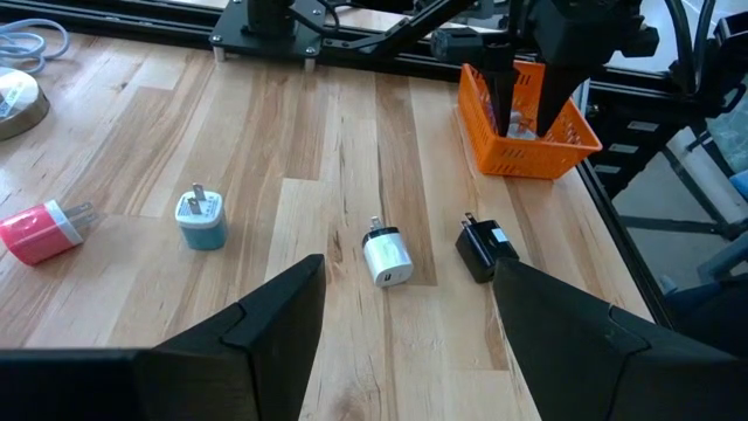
[request] How far do I shift left or right to line up with the prong near <71, 212>?
A: 226 mm left
B: 226 mm right
[reply] A: 226 mm left
[request] How far is the red-white plug near <40, 233> laterally from where the fingertips are?
A: 230 mm left
B: 230 mm right
[reply] A: 230 mm left
[request] Camera-to-orange tray near <541, 158> range?
A: 745 mm
B: 368 mm
[reply] B: 368 mm
[request] how far ahead of the gripper tips is the red-white plug near <40, 233> along its axis
A: 128 mm
B: 71 mm
C: 39 mm
[reply] A: 128 mm
[request] Which direction and how far sideways to align the fingertips with the orange tray near <541, 158>?
A: 150 mm left
B: 150 mm right
[reply] B: 150 mm right
[request] Robot, how far forward along the gripper's pointing direction is the prong near <71, 212> from your fingertips?
A: 28 mm
B: 50 mm
C: 87 mm
D: 152 mm
[reply] D: 152 mm
